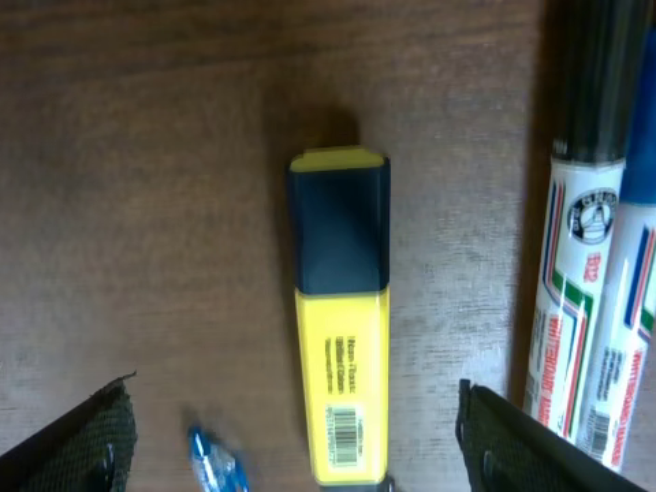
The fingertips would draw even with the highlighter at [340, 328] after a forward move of three centimetres.
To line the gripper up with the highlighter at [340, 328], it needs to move one centimetre to the right.
